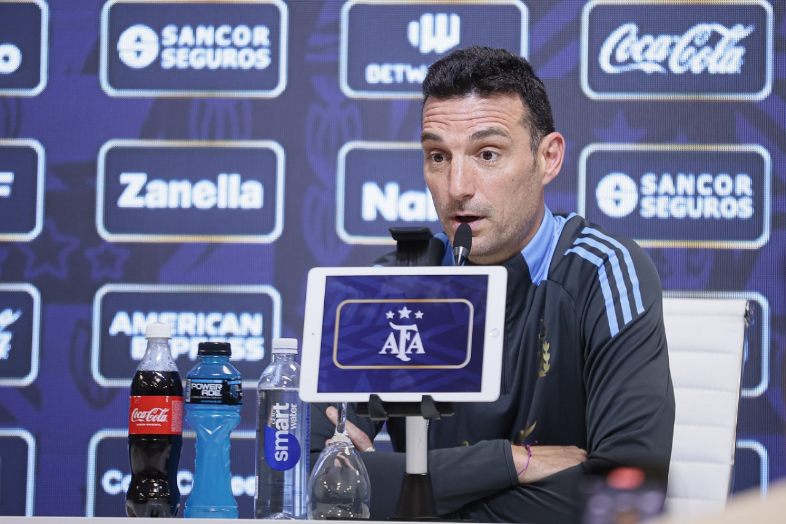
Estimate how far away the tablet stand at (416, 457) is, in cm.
436.4
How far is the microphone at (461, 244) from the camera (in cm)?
465.0
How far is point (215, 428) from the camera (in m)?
4.599
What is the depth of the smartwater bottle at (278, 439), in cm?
457.1
